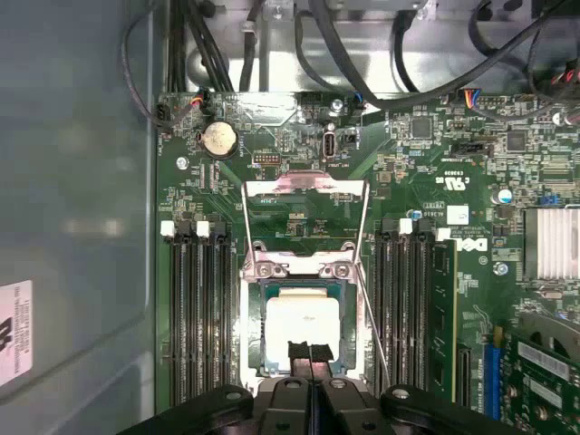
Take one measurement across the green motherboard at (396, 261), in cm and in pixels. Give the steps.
Actual size ≈ 22.8 cm
Edge pixels: (157, 255), (526, 265)
Size in the image = √((526 − 157)² + (265 − 255)²) = 369 px
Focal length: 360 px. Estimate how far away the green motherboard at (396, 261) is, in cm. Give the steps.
Depth = focal length × actual size / size in the image = 360 × 22.8 / 369 = 22.2 cm
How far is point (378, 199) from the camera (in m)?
0.220
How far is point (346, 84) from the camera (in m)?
0.230
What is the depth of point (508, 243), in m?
0.219
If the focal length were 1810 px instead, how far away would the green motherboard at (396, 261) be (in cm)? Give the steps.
Depth = focal length × actual size / size in the image = 1810 × 22.8 / 369 = 111.8 cm
